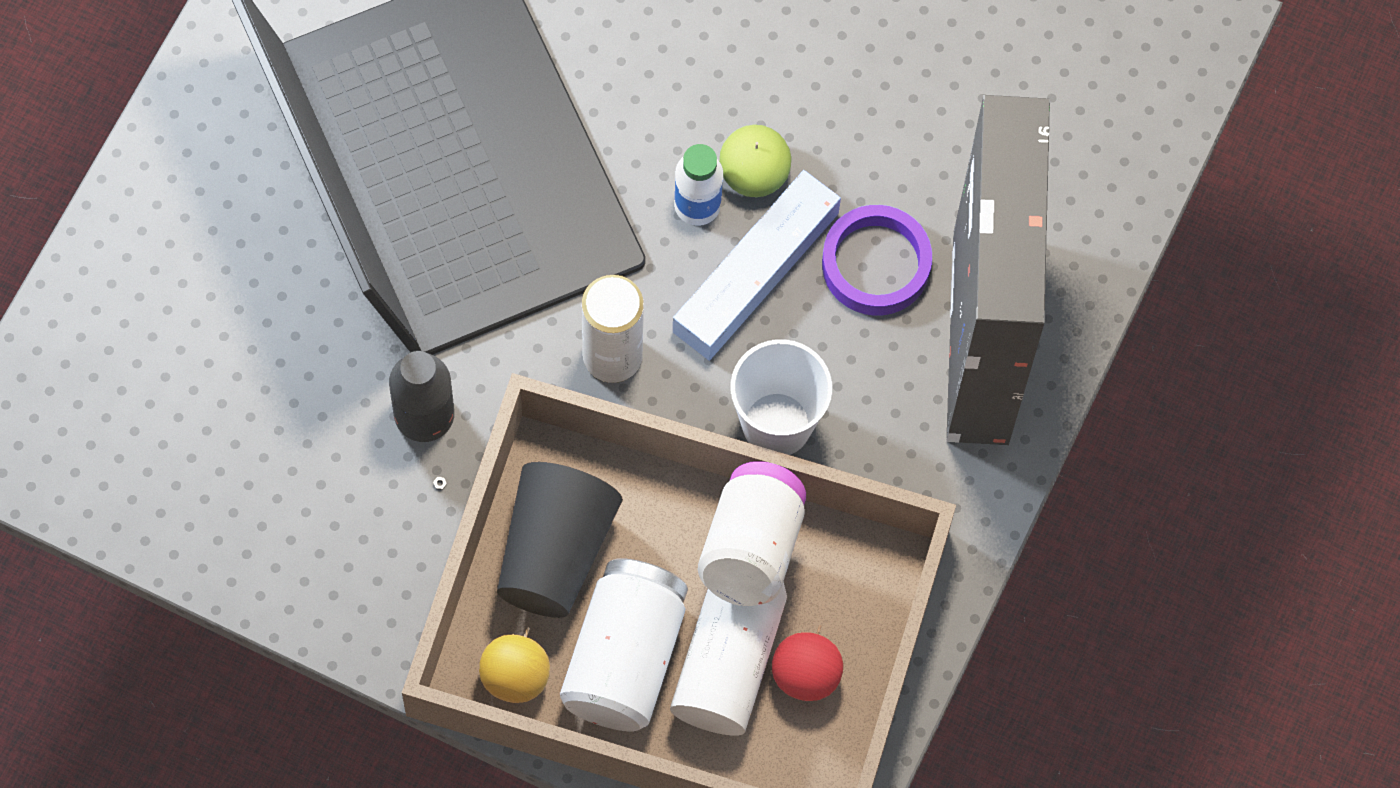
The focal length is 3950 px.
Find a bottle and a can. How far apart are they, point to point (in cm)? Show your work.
Bottle: pixel (698, 185), depth ≈ 347.4 cm
Can: pixel (612, 328), depth ≈ 337.2 cm
Difference in the image plane ≈ 14.7 cm
Depth difference = 347.4 - 337.2 = 10.2 cm
Total distance = √(difference in the image plane² + depth difference²) = √(14.7² + 10.2²) = 17.9 cm
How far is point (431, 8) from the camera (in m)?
3.603
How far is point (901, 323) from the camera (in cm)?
352.2
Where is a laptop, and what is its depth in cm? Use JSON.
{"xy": [448, 163], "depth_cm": 355.0}
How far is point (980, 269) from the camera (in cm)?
321.2
